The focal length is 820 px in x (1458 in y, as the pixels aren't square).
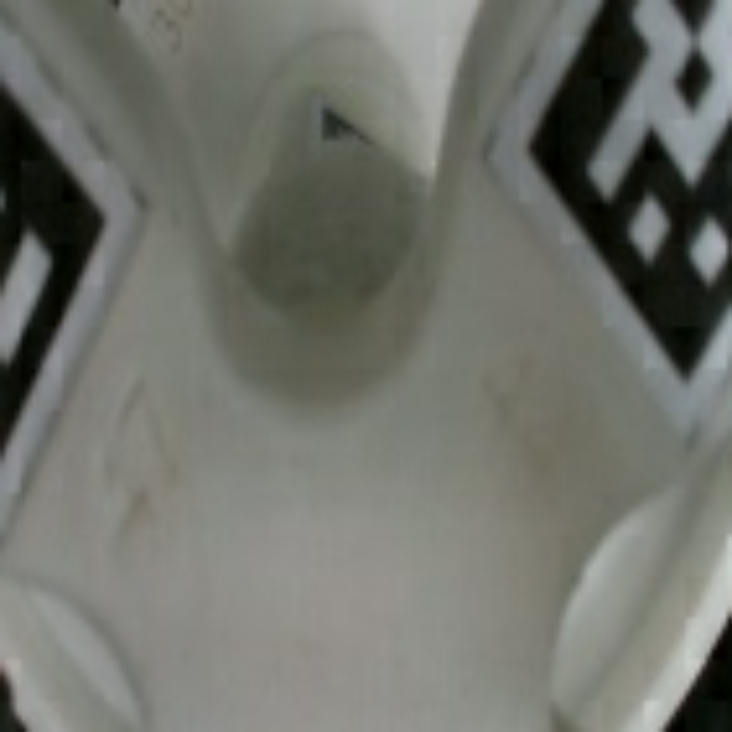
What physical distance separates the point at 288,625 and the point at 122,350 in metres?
0.022

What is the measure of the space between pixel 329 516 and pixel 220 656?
0.046 ft

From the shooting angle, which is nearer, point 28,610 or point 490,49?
point 490,49

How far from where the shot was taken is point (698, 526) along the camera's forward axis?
0.655 feet

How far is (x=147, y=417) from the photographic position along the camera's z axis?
3.01 inches

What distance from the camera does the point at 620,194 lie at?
74 millimetres

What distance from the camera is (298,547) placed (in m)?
0.080

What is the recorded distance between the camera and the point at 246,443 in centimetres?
7.7

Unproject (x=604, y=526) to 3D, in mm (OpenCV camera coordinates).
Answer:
(23, 9, 80)

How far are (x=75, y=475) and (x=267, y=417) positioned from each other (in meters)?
0.019

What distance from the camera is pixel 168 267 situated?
7.4 centimetres

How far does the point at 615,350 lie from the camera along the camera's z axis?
0.252ft

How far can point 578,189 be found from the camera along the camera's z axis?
7.4 centimetres

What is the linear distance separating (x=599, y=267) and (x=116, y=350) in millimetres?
44

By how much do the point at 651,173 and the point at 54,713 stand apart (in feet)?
0.533

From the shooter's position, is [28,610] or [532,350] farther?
[28,610]

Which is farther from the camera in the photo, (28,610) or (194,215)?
(28,610)

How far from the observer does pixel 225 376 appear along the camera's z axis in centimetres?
7.6

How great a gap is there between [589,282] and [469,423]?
0.013 meters

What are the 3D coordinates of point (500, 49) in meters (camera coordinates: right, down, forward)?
(0.012, -0.016, 0.072)

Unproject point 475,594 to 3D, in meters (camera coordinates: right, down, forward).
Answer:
(0.011, 0.013, 0.081)
